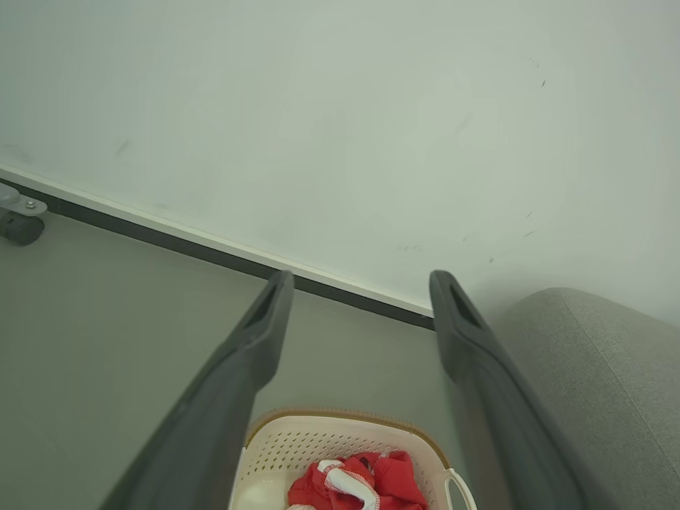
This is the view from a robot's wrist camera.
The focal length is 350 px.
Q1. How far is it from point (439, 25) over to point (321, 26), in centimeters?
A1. 17.3 cm.

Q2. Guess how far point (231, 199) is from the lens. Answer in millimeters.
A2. 661 mm.

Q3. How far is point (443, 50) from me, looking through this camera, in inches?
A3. 20.5 in.

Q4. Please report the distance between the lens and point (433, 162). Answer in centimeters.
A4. 62.0 cm.

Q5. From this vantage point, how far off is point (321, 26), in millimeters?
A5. 506 mm.

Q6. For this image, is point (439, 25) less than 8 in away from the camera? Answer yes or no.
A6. No.

